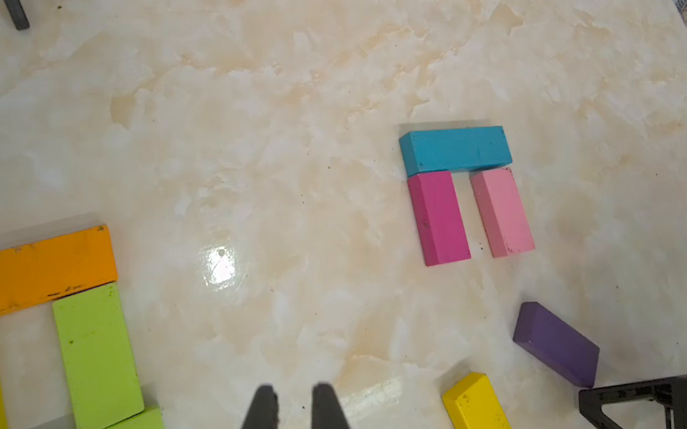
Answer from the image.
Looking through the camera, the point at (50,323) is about 21 cm away.
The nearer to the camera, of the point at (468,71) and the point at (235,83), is the point at (235,83).
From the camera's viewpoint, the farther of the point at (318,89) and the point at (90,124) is the point at (318,89).
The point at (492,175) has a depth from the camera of 34 cm.
